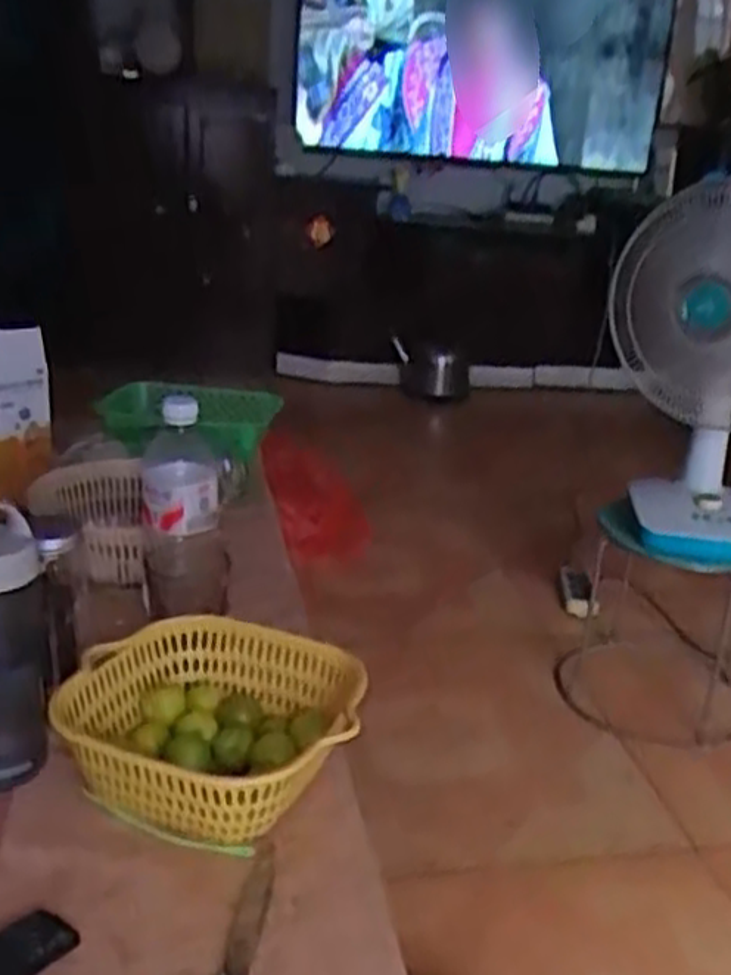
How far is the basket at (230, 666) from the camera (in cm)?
74.1
